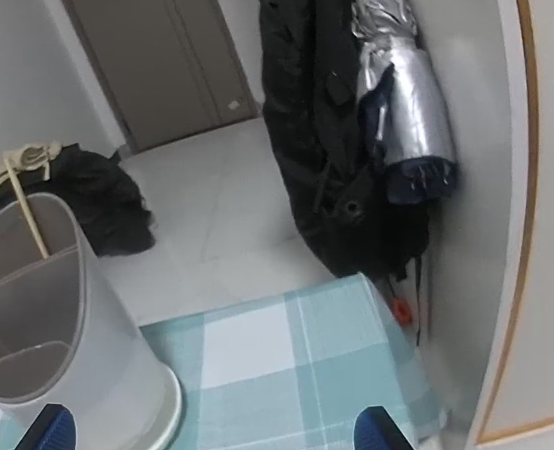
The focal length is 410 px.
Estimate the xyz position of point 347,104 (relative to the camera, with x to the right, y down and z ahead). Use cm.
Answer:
(7.3, -12.5, 41.0)

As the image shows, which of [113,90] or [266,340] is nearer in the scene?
[266,340]

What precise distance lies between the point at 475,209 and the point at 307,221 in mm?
219

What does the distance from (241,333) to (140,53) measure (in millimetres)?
2364

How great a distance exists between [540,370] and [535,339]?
0.063 metres

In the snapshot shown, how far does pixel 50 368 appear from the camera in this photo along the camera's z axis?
0.196m

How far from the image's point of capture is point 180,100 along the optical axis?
2432 mm

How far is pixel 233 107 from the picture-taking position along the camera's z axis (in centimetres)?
246.7

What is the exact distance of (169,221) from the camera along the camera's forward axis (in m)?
1.560

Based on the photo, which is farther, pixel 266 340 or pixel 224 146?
pixel 224 146

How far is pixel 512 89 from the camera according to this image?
9.21 inches

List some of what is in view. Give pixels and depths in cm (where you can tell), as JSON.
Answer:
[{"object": "hanging black coat", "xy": [314, 102], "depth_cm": 42.4}, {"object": "holder", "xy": [66, 343]}, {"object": "folded umbrella", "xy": [402, 95], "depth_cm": 35.0}]

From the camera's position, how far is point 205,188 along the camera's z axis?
1730mm

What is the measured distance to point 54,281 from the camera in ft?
0.736

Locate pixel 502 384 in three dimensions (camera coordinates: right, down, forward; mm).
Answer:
(255, 160, 384)

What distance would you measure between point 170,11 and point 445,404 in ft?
7.707

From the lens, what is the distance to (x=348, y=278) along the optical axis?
0.361m

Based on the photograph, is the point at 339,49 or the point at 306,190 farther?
the point at 306,190
